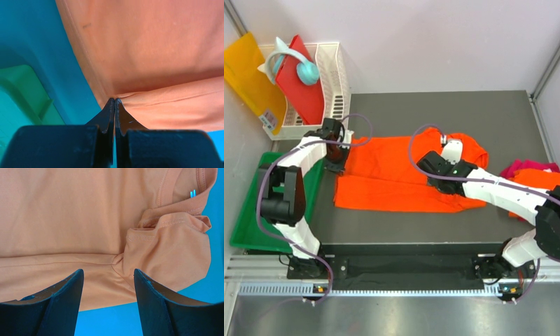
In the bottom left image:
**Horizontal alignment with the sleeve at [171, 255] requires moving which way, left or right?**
Right

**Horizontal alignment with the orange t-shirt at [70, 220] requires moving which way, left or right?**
Left

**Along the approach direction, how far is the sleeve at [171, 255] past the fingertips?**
Approximately 2.0 inches

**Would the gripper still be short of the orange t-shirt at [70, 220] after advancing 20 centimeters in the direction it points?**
No

